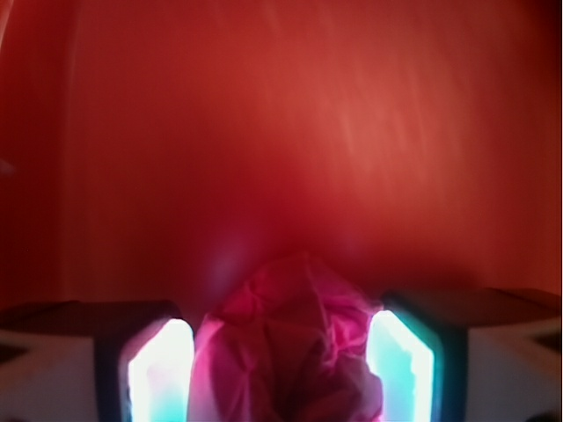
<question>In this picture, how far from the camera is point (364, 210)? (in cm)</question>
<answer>8.1 cm.</answer>
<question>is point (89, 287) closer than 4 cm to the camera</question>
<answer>No.</answer>
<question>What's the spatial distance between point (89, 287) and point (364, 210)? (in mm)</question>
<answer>88 mm.</answer>
